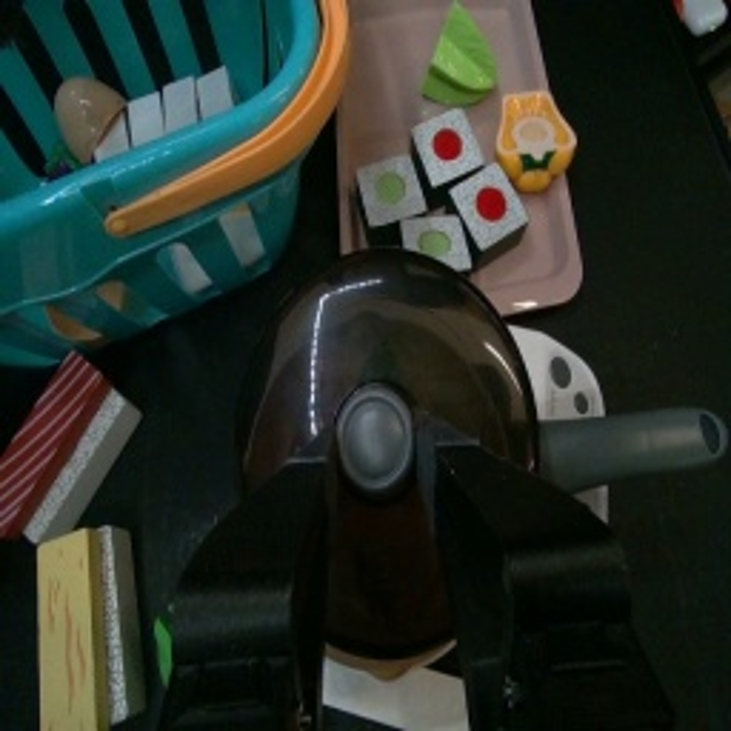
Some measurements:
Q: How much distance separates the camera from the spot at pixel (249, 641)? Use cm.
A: around 6.9 cm
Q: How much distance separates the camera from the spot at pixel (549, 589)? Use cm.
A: around 7.1 cm
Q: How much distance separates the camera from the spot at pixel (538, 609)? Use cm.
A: around 7.1 cm
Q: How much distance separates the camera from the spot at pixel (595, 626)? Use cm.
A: around 7.1 cm
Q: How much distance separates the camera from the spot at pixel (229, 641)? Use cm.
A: around 6.9 cm
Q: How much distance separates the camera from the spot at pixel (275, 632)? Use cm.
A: around 7.0 cm
